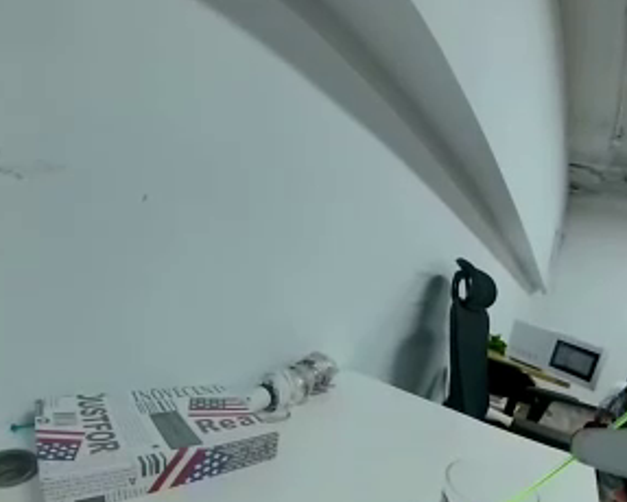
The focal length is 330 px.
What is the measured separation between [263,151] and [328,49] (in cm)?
26.6

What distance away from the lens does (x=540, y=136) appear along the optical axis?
160.5cm

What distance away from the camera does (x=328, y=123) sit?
26.92 inches

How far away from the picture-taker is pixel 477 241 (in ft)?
4.987

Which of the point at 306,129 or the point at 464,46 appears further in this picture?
the point at 464,46

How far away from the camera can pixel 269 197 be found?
23.68 inches

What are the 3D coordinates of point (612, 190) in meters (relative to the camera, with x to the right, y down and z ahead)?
(3.998, -1.113, 3.515)

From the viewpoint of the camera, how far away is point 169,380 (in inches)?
18.86

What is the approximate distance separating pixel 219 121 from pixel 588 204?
16.790ft

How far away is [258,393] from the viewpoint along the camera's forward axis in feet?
1.582

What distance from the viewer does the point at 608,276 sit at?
3337mm

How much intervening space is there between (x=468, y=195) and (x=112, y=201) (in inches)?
50.86

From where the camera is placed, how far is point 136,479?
25.3 centimetres

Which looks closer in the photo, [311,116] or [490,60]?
[311,116]

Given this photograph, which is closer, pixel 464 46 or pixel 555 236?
pixel 464 46

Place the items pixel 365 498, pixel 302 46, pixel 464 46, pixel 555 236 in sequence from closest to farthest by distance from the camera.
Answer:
pixel 365 498 → pixel 302 46 → pixel 464 46 → pixel 555 236

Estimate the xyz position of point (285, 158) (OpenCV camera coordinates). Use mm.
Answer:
(-52, -166, 616)

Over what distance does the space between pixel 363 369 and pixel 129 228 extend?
70.1 cm

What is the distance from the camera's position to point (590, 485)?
31.6 centimetres

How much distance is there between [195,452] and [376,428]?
308mm

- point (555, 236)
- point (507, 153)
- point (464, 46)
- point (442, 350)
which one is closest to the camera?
point (464, 46)

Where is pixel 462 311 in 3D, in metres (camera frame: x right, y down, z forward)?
(0.472, 0.179, 0.971)

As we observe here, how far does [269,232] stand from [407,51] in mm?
483
